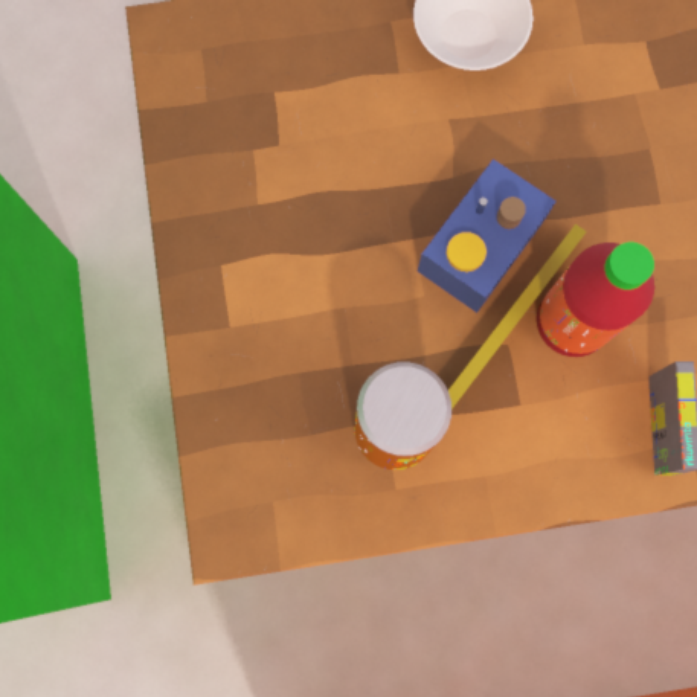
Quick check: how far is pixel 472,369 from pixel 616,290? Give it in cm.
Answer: About 14.7cm
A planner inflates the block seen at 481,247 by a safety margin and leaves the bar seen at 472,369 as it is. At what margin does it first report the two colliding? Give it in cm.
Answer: About 2.1cm
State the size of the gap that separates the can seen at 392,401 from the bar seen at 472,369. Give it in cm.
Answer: About 0.5cm
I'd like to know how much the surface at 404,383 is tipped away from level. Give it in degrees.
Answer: About 0 degrees
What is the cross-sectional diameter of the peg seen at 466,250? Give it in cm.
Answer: About 3.1cm
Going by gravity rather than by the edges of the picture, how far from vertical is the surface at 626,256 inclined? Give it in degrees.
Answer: About 90 degrees
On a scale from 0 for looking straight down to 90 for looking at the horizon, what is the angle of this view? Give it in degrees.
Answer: About 13 degrees
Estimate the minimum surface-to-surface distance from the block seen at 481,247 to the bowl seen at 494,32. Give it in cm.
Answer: About 8.8cm
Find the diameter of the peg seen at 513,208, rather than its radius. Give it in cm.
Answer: About 2.0cm
